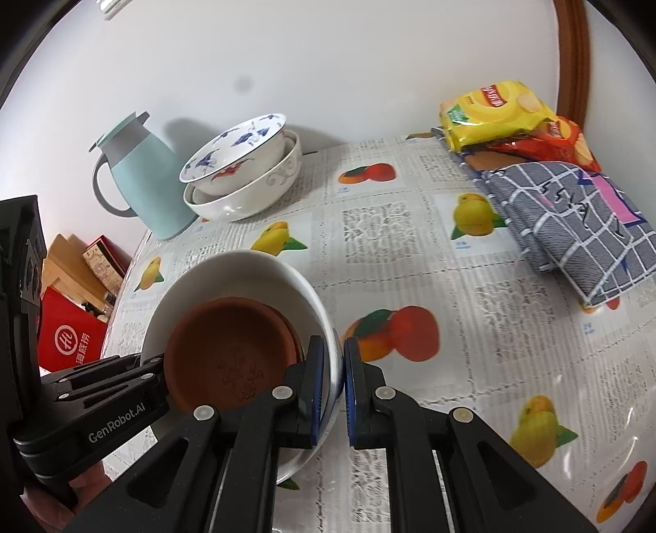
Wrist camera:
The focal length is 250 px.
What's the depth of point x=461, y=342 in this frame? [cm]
Point x=461, y=342 has a depth from the camera of 19 centimetres.

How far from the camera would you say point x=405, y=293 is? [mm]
Point x=405, y=293 appears at a camera distance of 228 millimetres.

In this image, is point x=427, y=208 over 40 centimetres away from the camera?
No.

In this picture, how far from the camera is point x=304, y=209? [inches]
The camera is separated from point x=304, y=209 by 13 inches.

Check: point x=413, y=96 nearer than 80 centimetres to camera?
Yes.

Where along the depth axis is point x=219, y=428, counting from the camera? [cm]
Point x=219, y=428 appears at a camera distance of 6 centimetres.

